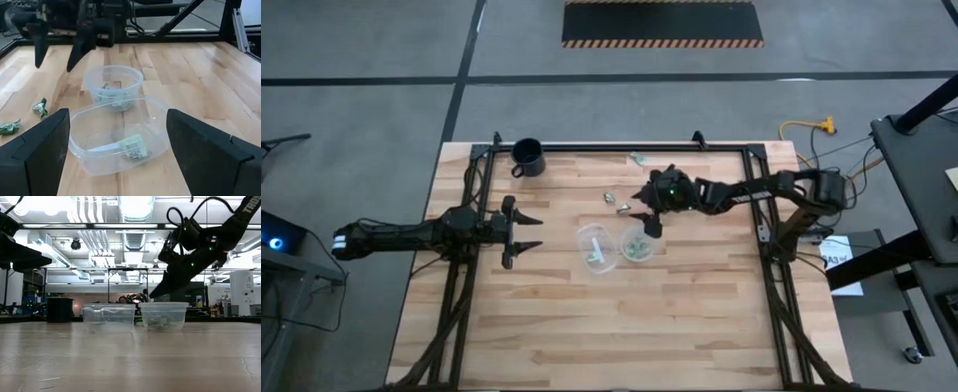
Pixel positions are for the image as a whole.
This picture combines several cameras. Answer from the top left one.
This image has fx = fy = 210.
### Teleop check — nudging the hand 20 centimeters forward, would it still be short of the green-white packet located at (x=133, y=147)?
no

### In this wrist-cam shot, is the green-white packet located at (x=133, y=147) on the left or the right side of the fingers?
right

